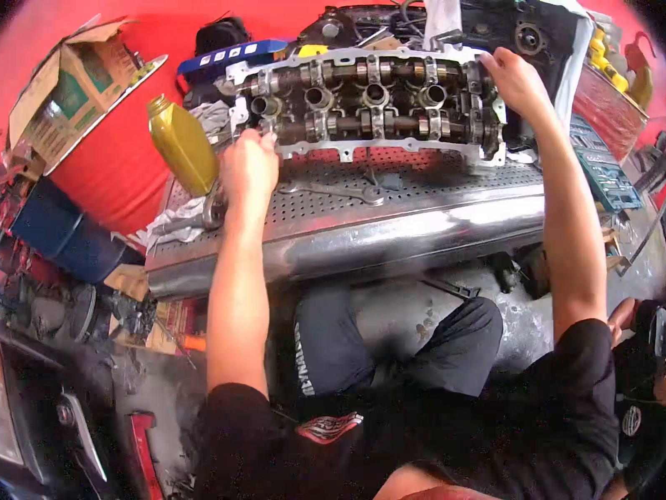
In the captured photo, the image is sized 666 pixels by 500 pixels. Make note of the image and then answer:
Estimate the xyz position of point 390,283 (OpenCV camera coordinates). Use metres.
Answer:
(0.211, 0.119, 0.914)

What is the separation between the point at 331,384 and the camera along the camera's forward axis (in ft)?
1.693

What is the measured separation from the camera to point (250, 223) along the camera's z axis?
30.8 cm

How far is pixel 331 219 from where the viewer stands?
0.407 m

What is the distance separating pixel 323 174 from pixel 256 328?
0.987 ft

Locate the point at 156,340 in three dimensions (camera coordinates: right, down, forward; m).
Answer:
(-0.676, 0.342, 0.764)

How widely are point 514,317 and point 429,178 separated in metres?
0.813

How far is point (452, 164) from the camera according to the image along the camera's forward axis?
459 millimetres

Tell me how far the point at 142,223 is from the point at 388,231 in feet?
2.372

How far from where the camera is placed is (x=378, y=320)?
0.930 metres

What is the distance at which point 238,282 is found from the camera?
0.307m

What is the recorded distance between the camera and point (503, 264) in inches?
34.56

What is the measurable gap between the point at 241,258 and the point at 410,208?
0.266m

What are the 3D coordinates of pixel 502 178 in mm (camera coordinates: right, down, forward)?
(339, -145, 417)

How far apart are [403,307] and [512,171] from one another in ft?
2.107

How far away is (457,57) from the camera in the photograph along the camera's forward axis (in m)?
0.278

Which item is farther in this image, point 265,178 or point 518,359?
point 518,359

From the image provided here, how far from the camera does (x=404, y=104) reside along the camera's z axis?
0.356m

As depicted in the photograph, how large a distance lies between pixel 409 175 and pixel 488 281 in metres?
0.726
